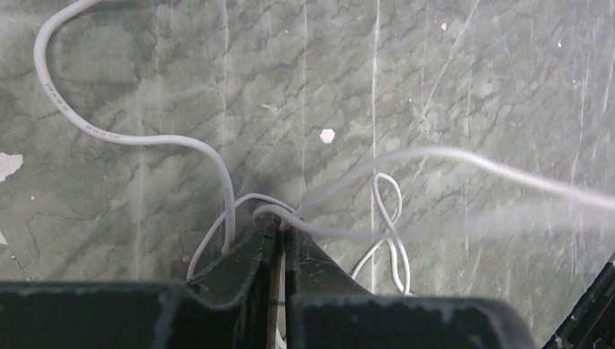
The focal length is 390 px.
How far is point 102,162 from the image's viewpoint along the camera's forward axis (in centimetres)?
11.8

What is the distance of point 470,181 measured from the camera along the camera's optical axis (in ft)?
0.75

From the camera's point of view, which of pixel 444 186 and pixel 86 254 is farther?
pixel 444 186

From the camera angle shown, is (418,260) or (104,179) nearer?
(104,179)

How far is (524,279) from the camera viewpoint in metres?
0.27

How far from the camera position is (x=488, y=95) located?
233 millimetres

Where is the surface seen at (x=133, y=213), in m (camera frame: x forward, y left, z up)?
(0.124, 0.057, -0.013)

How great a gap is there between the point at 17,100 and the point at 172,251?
2.53 inches

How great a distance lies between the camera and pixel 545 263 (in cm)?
28.9

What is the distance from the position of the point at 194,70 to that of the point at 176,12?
2.0 centimetres

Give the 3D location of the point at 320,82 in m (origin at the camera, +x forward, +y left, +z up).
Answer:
(0.162, -0.005, 0.039)

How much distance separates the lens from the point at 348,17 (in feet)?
0.55

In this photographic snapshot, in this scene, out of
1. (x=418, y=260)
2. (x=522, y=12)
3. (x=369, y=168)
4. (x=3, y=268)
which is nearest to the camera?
(x=3, y=268)

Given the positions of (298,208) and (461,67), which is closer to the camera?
(298,208)

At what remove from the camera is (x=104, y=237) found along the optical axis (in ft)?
0.39

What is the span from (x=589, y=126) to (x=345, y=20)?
0.873 ft

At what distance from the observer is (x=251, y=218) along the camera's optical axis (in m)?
0.15

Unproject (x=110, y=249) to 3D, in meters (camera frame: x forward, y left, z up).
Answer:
(0.120, 0.062, -0.024)

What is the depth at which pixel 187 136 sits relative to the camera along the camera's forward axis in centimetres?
13.2

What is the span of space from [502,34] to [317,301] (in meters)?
0.26

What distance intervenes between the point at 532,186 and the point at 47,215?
28.3 cm

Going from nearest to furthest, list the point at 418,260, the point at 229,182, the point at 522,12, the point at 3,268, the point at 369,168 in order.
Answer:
the point at 3,268 → the point at 229,182 → the point at 369,168 → the point at 418,260 → the point at 522,12

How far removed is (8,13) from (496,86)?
0.788ft
